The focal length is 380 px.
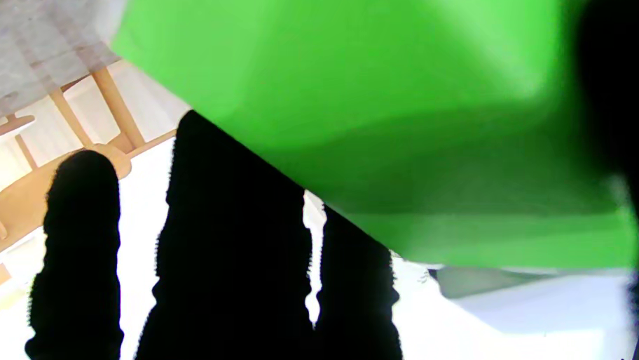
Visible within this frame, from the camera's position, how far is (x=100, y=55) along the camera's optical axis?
0.374 meters

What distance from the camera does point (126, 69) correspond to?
0.434 metres

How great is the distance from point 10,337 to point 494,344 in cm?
63.5

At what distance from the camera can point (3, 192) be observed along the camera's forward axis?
0.357 metres

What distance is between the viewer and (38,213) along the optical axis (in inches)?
14.27

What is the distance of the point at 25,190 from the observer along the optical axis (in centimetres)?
36.4

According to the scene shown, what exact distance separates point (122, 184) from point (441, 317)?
1.524ft

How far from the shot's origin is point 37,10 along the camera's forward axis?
0.727 feet

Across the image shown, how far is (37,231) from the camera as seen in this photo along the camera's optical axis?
358 millimetres

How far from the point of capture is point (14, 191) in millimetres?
360

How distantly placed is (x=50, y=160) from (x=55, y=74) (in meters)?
0.097

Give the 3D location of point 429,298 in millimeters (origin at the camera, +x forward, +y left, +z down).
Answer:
(567, -150, 165)

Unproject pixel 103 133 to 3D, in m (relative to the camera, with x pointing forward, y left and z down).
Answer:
(0.407, 0.248, -0.053)

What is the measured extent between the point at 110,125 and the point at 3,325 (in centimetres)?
22.6

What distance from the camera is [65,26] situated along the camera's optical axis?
265 millimetres

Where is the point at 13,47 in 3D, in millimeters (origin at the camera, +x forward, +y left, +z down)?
(245, 221, -96)

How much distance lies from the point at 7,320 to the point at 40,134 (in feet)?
0.631
